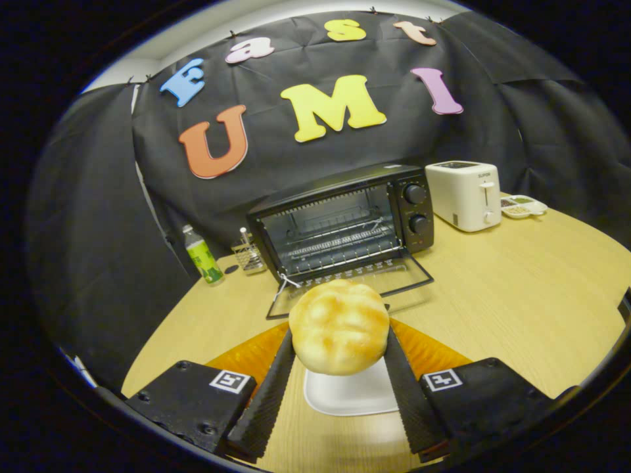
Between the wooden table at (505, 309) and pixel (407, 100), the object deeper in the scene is pixel (407, 100).
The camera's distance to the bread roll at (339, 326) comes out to 10.7cm.
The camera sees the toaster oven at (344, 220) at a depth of 59.6cm.
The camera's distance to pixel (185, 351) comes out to 29.7cm.
